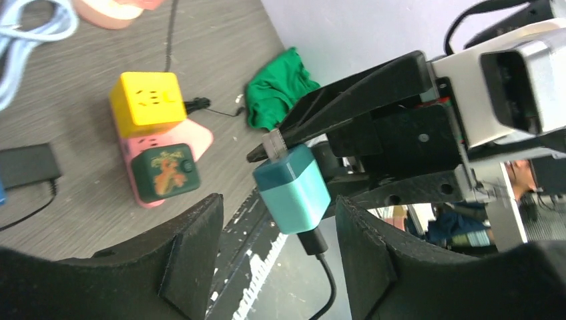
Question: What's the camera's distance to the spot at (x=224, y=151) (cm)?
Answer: About 51.2 cm from the camera.

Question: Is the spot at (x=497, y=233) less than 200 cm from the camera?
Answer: yep

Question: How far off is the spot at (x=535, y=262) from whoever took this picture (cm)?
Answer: It's about 3.4 cm away.

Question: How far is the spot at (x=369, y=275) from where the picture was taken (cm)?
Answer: Its depth is about 8.6 cm.

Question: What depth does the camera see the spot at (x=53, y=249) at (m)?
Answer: I'd say 0.288 m.

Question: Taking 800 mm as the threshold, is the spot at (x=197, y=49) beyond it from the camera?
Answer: nope

